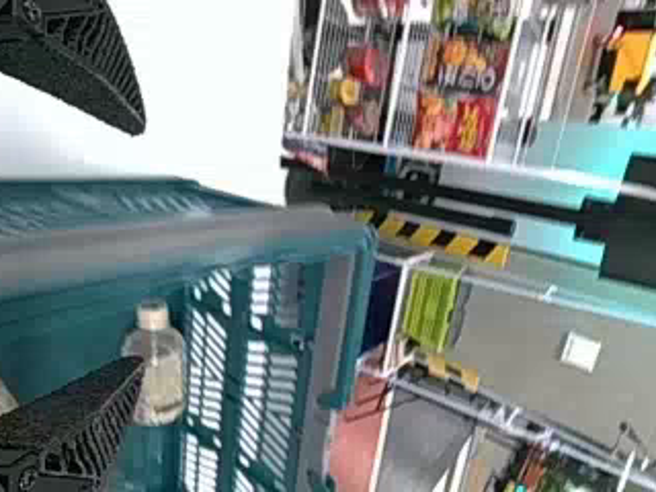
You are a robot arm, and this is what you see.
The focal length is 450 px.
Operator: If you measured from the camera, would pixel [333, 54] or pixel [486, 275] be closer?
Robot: pixel [333, 54]
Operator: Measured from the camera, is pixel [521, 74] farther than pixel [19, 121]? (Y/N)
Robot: Y
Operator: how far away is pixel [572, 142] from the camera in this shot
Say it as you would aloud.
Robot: six feet
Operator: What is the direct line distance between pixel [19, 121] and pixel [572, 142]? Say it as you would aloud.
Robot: six feet
